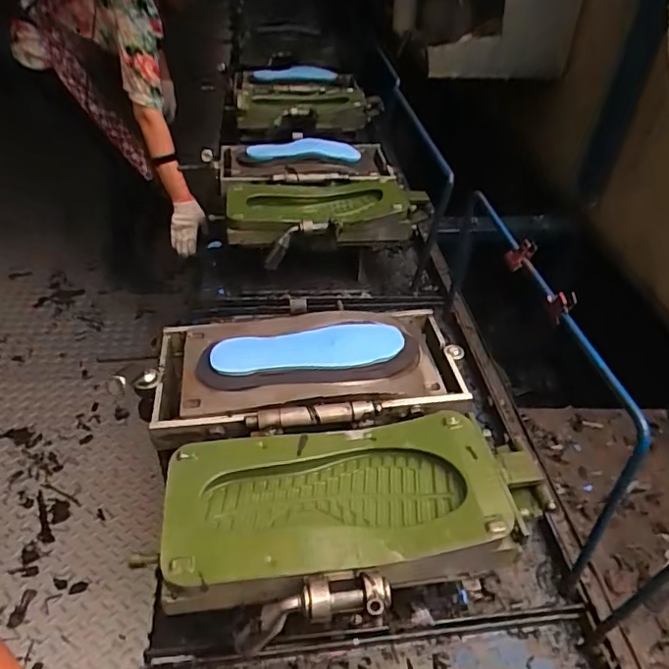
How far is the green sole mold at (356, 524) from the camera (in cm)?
60.6
